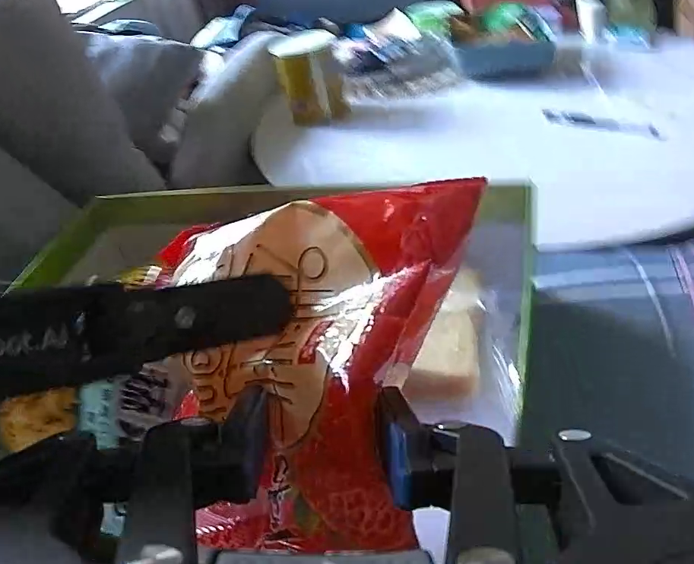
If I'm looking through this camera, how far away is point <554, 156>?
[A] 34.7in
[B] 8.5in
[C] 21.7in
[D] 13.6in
[C] 21.7in
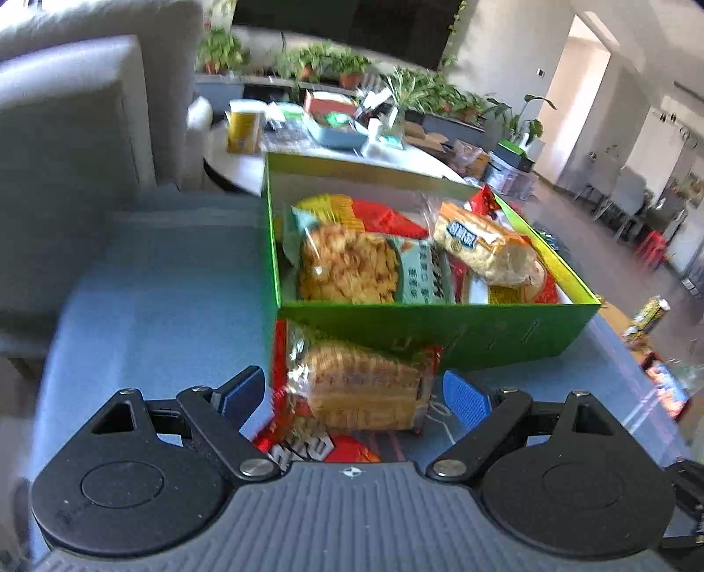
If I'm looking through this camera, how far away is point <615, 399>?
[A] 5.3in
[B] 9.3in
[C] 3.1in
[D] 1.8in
[B] 9.3in
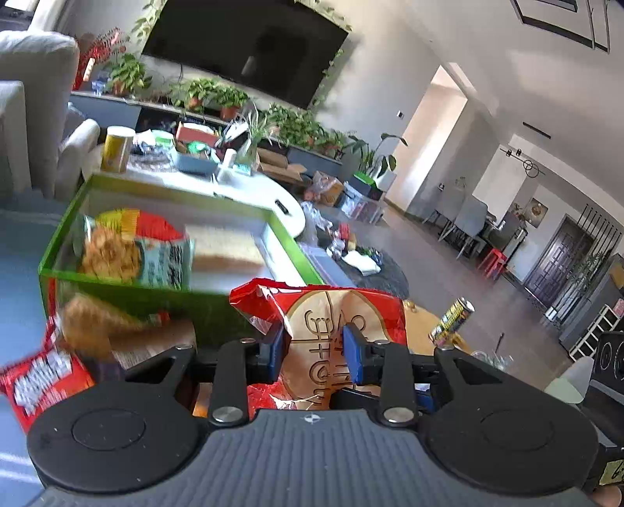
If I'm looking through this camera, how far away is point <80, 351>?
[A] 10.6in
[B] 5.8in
[B] 5.8in
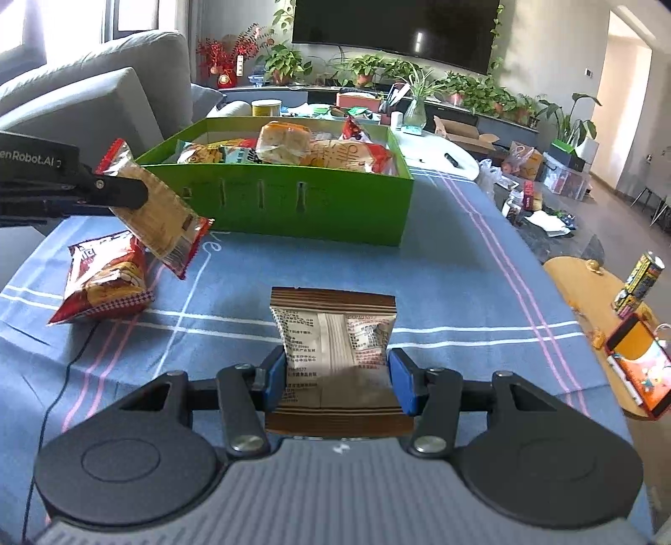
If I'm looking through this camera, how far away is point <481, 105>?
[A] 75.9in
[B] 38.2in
[A] 75.9in
